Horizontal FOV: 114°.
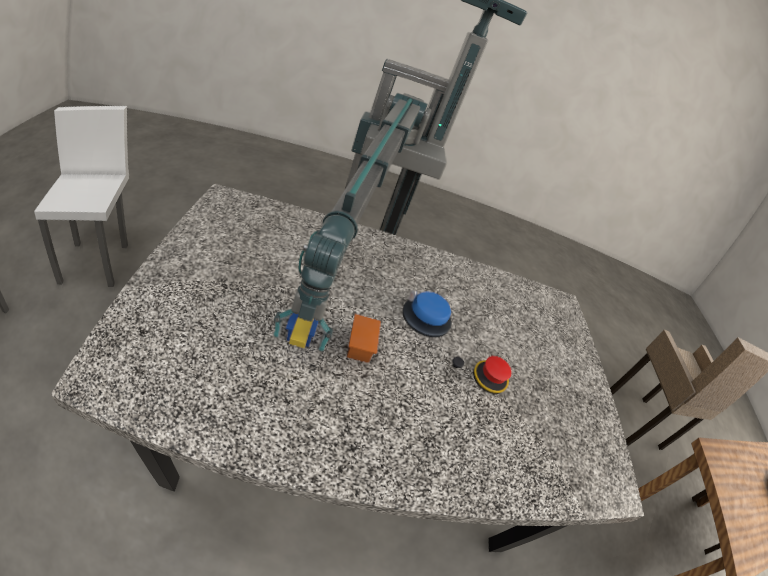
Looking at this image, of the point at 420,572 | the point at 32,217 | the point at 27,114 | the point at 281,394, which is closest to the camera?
the point at 281,394

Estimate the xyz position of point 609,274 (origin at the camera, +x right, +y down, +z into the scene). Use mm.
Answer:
(2509, -150, 3773)

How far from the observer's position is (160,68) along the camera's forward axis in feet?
10.157

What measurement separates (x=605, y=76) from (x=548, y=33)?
0.708 m

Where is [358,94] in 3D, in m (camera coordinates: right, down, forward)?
(-0.239, -1.812, 3.286)

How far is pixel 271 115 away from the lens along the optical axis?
136.21 inches

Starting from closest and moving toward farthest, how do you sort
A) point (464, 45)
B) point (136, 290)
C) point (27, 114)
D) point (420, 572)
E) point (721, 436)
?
1. point (136, 290)
2. point (420, 572)
3. point (464, 45)
4. point (721, 436)
5. point (27, 114)

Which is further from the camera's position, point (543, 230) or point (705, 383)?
point (543, 230)

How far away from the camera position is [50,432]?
1.107m

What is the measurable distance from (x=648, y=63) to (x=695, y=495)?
376.2cm

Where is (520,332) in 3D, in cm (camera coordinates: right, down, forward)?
(47.1, 15.4, 126.5)

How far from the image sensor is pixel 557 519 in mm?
773

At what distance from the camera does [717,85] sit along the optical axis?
2583 millimetres

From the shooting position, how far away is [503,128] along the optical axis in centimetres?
337.0

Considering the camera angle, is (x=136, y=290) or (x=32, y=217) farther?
(x=32, y=217)

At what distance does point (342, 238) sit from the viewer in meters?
0.795

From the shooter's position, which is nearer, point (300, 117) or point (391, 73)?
point (391, 73)

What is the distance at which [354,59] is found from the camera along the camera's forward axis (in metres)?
3.064

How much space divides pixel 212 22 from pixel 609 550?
198.16 inches

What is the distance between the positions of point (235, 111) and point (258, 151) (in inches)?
24.74

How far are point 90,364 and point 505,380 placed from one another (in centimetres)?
110.0

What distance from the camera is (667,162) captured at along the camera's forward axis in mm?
3286

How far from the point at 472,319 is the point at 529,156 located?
293.6 centimetres
